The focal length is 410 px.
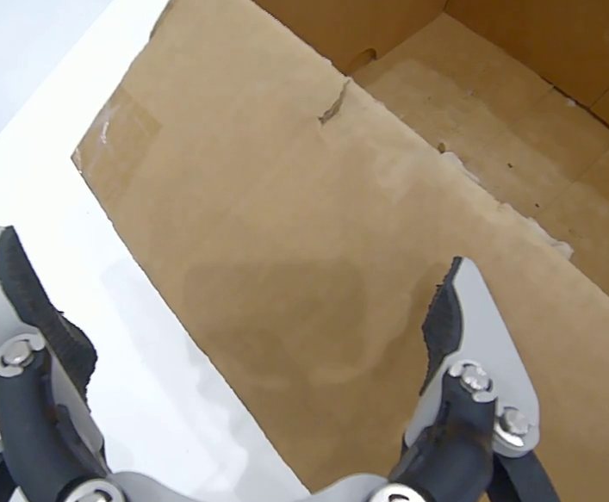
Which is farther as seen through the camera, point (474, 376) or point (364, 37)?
point (364, 37)

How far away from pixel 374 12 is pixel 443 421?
0.305 m

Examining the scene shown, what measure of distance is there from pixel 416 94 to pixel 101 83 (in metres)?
0.276

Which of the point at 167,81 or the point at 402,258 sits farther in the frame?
the point at 167,81

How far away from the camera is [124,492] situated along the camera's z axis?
0.199 feet

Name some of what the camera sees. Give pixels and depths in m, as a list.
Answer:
- cardboard box (482, 79): 0.351 m

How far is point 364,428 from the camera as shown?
13.5cm

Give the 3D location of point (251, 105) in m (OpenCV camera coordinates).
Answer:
(-0.021, -0.059, 0.166)

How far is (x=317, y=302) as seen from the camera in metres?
0.150

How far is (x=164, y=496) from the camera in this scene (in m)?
0.062

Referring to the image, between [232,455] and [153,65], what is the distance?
22.2 cm

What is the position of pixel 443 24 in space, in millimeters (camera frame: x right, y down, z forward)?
(121, -198, 371)

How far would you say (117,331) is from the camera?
10.61 inches

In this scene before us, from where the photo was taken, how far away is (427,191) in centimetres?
14.4

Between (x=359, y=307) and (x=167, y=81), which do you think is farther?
(x=167, y=81)

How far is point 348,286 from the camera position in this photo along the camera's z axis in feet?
0.469

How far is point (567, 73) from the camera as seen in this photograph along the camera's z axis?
33.8 cm

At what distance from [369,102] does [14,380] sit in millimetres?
139
